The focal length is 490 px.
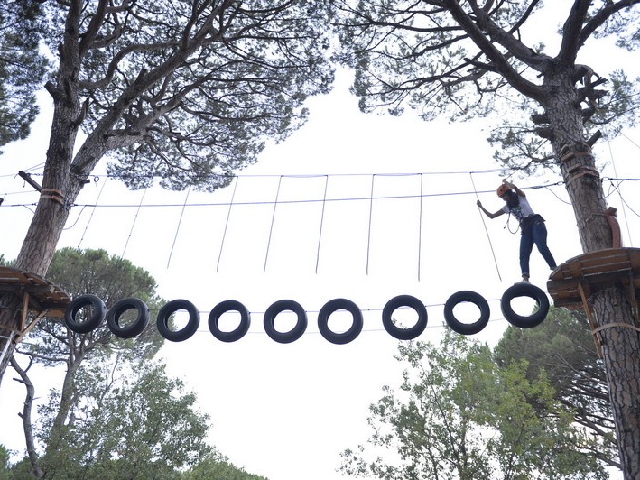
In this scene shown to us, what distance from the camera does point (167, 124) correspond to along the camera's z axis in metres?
8.68

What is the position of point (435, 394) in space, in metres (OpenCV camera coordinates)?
(2.07, 2.77, 8.77)

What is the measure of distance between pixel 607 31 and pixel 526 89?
2.44m

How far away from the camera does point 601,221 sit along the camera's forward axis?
4.45 m

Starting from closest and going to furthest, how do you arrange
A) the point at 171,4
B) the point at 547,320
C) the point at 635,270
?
the point at 635,270 < the point at 171,4 < the point at 547,320

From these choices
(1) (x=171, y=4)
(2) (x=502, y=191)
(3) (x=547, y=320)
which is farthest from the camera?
(3) (x=547, y=320)

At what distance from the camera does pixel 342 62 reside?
797 centimetres

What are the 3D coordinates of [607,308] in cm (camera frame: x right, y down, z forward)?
(238, 56, 405)

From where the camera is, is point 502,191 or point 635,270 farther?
point 502,191

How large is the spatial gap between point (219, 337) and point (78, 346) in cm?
877

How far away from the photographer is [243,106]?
8946 mm

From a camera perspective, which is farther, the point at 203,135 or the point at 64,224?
the point at 203,135

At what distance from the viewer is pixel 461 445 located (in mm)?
8100

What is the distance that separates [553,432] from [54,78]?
409 inches

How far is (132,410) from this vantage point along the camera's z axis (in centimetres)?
1050

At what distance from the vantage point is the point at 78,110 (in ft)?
20.7

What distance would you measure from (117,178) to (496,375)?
26.3ft

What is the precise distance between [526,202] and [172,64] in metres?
4.85

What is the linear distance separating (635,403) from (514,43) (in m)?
4.22

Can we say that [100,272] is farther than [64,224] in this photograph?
Yes

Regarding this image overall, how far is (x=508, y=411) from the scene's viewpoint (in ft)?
25.8

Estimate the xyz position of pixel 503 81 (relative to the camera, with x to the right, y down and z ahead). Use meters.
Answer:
(3.03, -2.62, 8.10)

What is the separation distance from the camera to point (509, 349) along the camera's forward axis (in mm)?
11340
